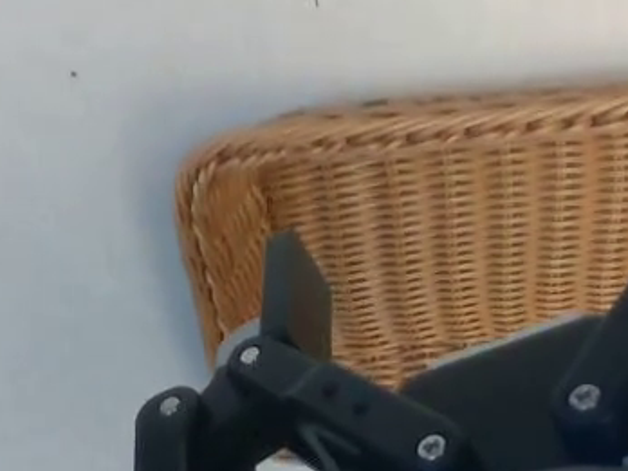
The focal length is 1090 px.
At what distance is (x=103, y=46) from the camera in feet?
1.624

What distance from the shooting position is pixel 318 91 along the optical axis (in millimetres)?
501

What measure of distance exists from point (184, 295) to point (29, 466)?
0.162m

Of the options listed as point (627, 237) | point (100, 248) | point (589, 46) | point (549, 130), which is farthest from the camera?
point (100, 248)

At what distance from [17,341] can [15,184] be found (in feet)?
0.322

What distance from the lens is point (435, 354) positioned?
563mm

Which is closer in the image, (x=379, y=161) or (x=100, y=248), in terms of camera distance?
(x=379, y=161)

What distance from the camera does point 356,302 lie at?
544 mm

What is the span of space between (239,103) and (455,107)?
103 mm

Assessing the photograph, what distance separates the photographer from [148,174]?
20.83 inches

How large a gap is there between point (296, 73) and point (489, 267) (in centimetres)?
13.2

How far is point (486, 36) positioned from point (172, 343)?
23.2 centimetres

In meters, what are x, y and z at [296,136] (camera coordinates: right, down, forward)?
(-0.007, -0.039, 0.439)

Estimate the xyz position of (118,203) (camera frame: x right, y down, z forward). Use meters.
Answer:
(-0.095, -0.015, 0.539)

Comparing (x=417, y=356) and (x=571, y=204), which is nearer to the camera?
(x=571, y=204)

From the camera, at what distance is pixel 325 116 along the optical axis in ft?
1.571

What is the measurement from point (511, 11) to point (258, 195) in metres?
0.138

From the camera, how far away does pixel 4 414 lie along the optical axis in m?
0.618

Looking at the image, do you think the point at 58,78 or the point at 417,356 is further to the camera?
the point at 417,356

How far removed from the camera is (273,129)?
1.446ft

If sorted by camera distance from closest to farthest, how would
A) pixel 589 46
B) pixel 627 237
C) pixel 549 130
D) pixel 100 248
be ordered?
pixel 549 130
pixel 589 46
pixel 627 237
pixel 100 248

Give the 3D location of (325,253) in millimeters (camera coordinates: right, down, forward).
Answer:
(6, 9, 528)

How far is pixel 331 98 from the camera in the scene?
50.3cm
